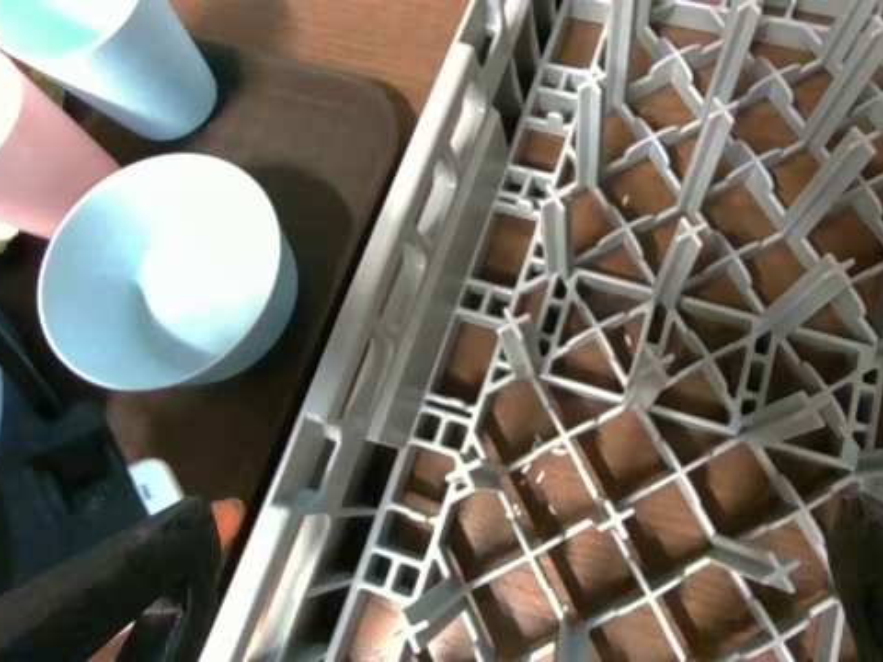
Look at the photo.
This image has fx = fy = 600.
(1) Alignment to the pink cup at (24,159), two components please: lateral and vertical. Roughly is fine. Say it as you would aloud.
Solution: Left by twenty-three centimetres, then up by three centimetres
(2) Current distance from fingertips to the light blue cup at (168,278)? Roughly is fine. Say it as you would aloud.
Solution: Thirty-one centimetres
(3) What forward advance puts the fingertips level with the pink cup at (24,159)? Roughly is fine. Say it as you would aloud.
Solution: Twenty-one centimetres
